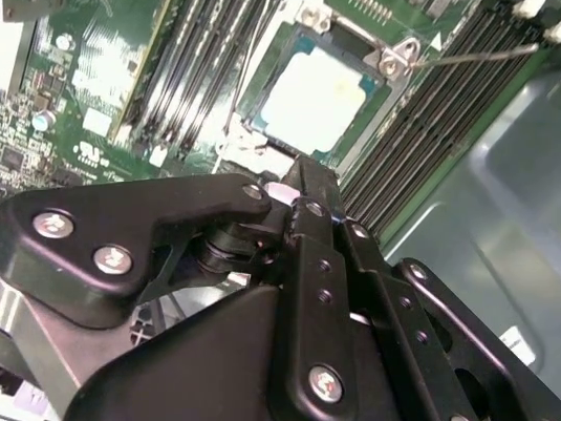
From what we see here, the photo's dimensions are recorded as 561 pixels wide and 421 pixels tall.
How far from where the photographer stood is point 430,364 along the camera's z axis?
0.078 meters

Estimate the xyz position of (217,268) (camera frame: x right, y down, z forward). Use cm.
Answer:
(-1.6, 1.5, 10.9)

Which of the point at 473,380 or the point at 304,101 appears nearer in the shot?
the point at 473,380

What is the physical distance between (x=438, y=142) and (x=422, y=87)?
0.109 ft

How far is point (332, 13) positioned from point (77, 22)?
0.124 m

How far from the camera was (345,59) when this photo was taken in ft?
0.667

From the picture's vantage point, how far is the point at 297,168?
15.4 centimetres

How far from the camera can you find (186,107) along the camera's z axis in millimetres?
219

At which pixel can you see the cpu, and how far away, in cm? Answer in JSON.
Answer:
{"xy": [321, 107], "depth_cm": 21.3}

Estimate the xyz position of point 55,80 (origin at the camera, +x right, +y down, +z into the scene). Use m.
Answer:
(-0.117, -0.068, 0.214)

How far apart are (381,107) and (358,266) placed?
0.135 meters

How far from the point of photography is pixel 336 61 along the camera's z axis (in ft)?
0.666

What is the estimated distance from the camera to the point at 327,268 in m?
0.093

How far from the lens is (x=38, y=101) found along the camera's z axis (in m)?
0.216

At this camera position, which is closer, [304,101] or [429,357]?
[429,357]

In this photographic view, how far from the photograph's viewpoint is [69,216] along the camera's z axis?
73mm
